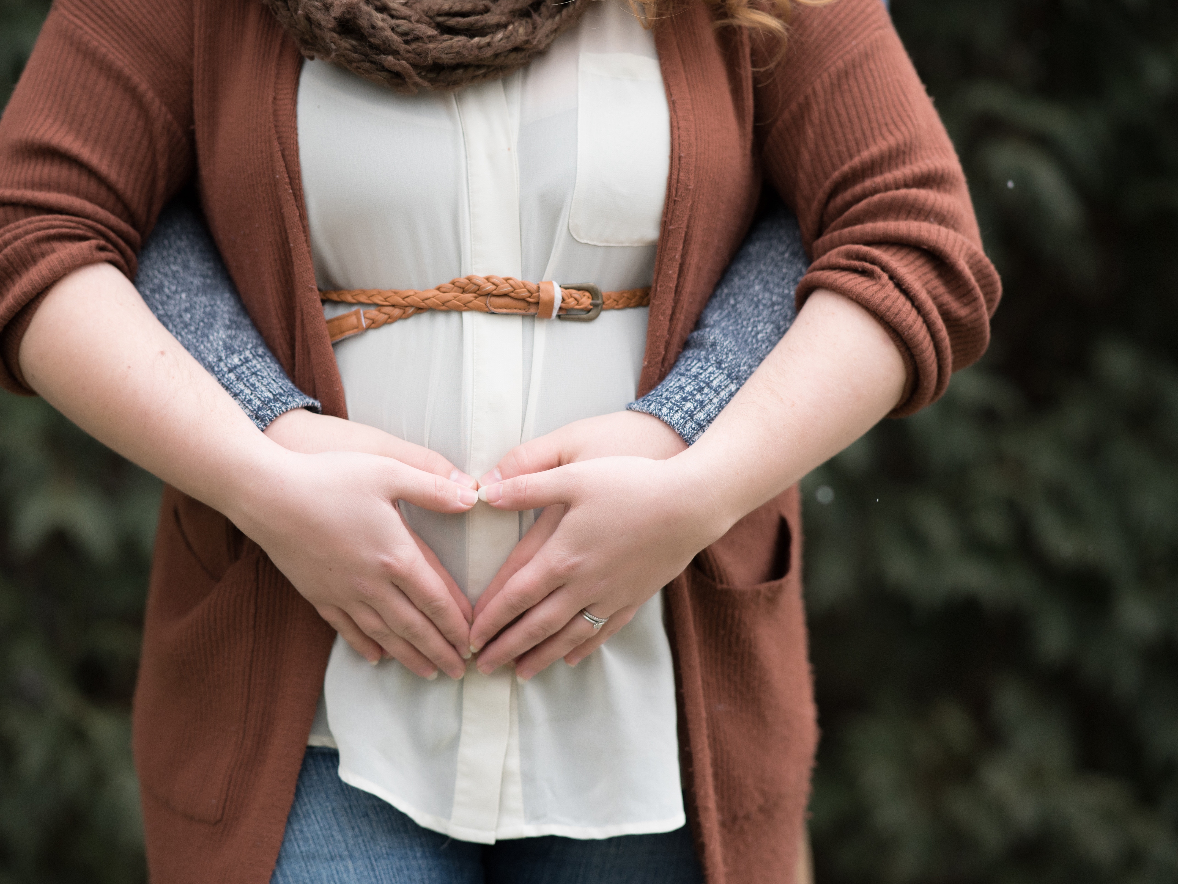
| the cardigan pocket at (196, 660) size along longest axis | 0.200 m. |
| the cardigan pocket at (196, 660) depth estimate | 0.867 m. |
